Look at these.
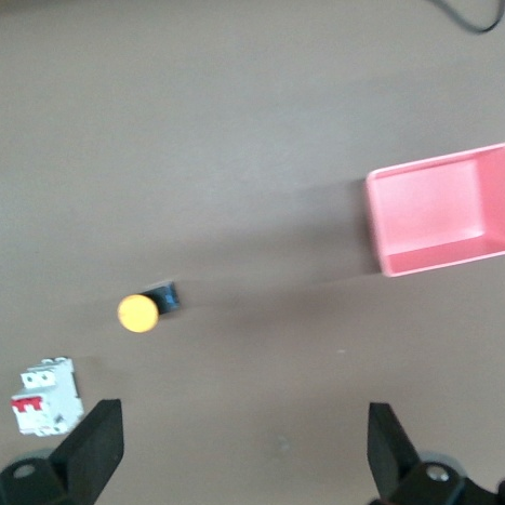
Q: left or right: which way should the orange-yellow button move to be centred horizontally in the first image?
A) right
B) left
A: A
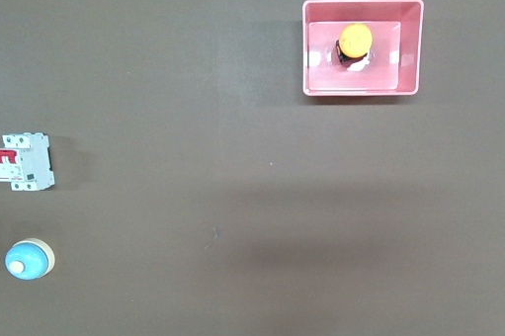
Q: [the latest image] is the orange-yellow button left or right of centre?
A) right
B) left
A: A
